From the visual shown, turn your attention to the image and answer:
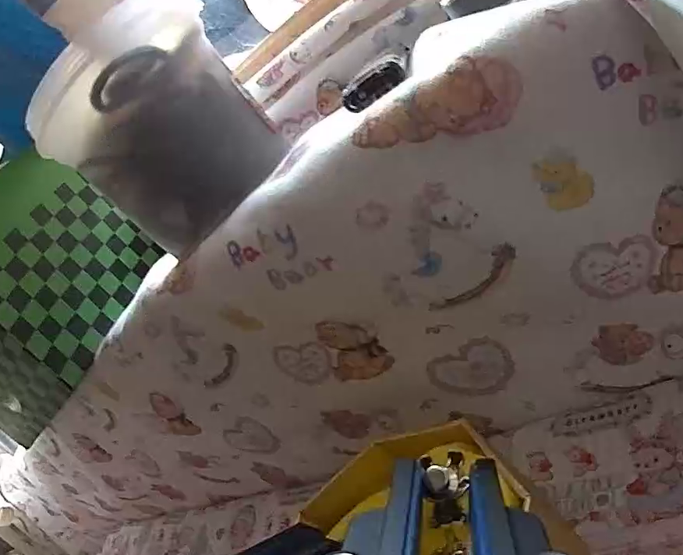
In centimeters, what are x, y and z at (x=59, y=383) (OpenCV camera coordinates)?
(-16.2, 5.0, 23.1)

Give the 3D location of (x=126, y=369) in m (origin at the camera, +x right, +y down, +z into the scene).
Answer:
(-0.120, 0.045, 0.240)

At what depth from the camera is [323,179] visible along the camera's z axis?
0.14 m

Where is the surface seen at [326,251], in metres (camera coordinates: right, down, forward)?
(-0.005, -0.008, 0.155)

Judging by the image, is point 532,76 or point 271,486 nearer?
point 532,76

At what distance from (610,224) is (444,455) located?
95 mm

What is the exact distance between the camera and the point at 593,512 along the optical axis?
136 millimetres

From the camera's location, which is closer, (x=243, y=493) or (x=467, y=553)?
(x=467, y=553)

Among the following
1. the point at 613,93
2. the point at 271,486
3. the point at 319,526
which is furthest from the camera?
the point at 271,486

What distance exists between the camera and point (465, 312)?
0.525 ft

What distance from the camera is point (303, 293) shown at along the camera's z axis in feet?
0.56

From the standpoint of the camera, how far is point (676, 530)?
4.29 inches

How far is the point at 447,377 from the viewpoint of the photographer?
18.7 cm

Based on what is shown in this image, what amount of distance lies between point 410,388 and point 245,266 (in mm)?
86

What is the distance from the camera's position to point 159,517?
0.38 m

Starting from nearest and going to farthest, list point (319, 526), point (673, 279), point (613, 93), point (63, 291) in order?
point (613, 93), point (673, 279), point (319, 526), point (63, 291)

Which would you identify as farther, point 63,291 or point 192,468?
point 192,468

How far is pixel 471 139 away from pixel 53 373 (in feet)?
0.78

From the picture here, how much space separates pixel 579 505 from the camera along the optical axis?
143mm

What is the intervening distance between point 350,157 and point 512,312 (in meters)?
0.07

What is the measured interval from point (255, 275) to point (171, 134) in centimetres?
7.0

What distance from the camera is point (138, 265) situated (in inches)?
12.01

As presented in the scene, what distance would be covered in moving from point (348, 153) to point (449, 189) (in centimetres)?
3.1
